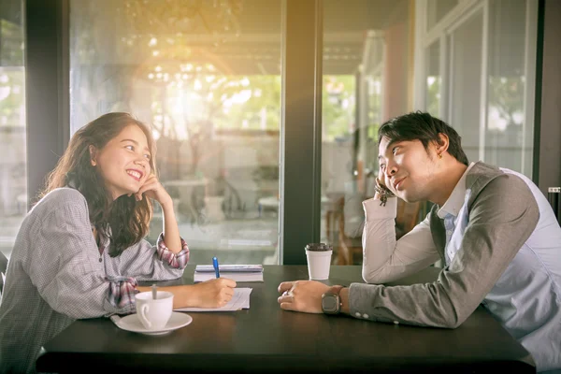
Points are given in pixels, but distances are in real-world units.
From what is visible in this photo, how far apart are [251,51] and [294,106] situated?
2.30 ft

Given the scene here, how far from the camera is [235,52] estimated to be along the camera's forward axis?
3.07m

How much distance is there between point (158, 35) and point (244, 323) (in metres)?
2.08

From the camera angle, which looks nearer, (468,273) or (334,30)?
(468,273)

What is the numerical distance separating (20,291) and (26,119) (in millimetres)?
1121

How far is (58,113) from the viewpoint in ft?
8.09

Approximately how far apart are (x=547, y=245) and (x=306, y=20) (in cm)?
138

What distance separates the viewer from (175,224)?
1.98 m

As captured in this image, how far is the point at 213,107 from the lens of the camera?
10.0ft

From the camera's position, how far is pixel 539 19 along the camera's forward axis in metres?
2.56

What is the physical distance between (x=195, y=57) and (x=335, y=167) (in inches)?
38.3

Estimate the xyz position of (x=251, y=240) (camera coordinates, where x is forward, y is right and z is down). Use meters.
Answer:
(3.10, -0.15, 0.29)

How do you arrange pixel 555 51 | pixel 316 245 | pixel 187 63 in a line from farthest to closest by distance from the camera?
pixel 187 63, pixel 555 51, pixel 316 245

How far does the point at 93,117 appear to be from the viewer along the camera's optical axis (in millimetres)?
2750

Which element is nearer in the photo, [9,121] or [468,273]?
[468,273]

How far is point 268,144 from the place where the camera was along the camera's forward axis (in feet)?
10.3

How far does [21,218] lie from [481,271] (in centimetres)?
232

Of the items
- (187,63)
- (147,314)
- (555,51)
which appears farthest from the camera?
(187,63)

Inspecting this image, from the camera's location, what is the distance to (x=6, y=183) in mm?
2826

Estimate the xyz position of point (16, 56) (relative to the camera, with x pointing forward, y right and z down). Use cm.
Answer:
(271, -125, -62)

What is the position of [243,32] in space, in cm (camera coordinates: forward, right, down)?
(300, -19, -81)

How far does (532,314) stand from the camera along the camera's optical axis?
1547 millimetres

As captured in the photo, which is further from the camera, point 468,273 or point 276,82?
point 276,82
